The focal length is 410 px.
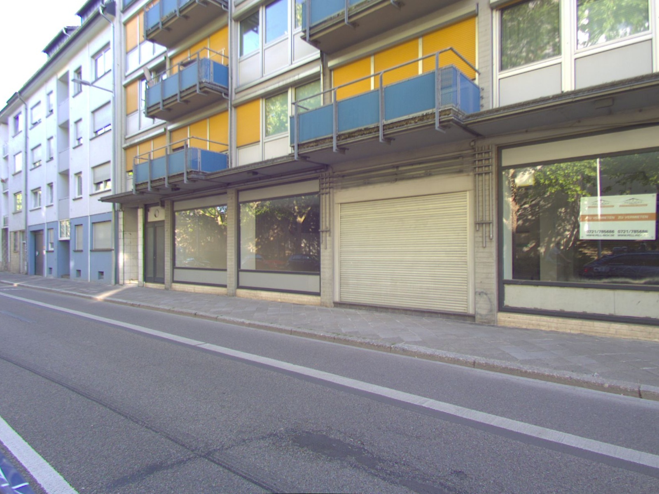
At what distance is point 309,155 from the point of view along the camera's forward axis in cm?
939

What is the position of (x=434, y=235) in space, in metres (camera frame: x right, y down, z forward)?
(2.22, -0.25, 8.83)

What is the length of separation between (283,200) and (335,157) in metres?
3.16

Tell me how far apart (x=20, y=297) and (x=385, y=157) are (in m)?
15.0

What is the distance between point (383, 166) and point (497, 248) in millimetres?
3167

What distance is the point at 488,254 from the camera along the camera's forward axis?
7990 millimetres

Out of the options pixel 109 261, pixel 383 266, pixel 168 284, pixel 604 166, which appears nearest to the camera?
pixel 604 166

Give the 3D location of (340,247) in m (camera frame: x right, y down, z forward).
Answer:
(0.28, 0.01, 10.40)

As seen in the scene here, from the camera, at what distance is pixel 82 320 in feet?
31.9

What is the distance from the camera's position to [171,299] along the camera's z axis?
12910mm

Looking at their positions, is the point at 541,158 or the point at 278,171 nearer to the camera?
the point at 541,158

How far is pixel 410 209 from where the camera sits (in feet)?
30.1

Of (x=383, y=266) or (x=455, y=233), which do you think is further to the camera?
(x=383, y=266)

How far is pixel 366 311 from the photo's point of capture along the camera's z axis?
9828 millimetres

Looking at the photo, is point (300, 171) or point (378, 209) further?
point (300, 171)

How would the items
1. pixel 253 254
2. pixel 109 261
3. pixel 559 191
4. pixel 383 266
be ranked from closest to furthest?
pixel 383 266, pixel 559 191, pixel 253 254, pixel 109 261

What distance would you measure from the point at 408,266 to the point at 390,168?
88.1 inches

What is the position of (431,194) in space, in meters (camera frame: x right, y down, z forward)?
(2.16, -1.10, 8.83)

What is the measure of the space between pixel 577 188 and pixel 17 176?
35.3 meters

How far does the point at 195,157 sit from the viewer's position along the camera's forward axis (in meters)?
12.2

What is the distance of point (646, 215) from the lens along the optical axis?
665cm

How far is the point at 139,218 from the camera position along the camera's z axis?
55.7 ft

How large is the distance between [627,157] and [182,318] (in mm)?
9853
